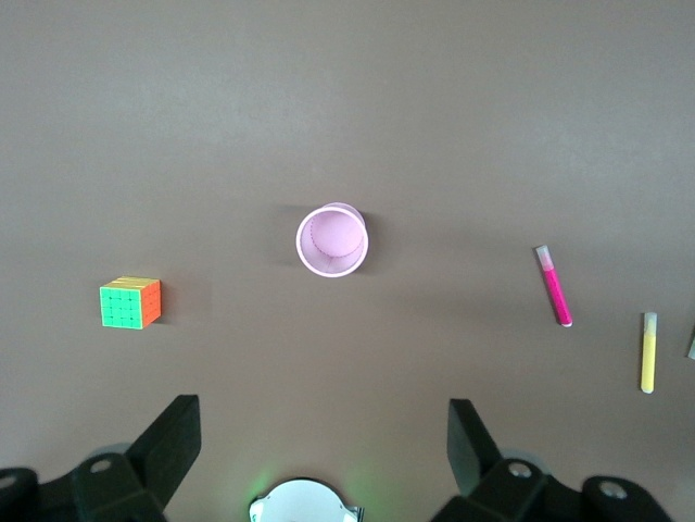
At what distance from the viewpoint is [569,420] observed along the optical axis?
0.675 meters

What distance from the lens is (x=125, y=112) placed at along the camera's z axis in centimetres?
59.6

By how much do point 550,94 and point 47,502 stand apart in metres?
0.649

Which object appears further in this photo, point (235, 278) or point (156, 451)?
point (235, 278)

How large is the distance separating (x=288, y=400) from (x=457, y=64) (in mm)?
564

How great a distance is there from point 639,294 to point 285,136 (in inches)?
22.54

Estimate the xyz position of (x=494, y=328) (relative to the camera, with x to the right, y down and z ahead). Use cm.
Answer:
(22.2, 9.7, 64.7)

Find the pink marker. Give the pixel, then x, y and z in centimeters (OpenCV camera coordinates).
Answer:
(554, 286), at (30.1, 3.1, 61.9)

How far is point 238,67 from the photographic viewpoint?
0.577 meters

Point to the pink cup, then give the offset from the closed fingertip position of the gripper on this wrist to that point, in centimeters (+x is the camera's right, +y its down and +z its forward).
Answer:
(332,239), offset (-1.6, -10.0, 45.3)

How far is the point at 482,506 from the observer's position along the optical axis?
85 millimetres

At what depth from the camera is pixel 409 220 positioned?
614 millimetres

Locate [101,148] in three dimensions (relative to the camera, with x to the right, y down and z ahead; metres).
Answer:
(-0.363, -0.171, 0.609)

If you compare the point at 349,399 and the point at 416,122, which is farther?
the point at 349,399

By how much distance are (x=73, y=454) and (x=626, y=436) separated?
36.81 inches

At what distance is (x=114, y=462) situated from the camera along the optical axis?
0.107 meters

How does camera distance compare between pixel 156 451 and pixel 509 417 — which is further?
pixel 509 417

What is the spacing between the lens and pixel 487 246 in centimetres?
61.8

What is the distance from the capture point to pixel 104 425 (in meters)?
0.713
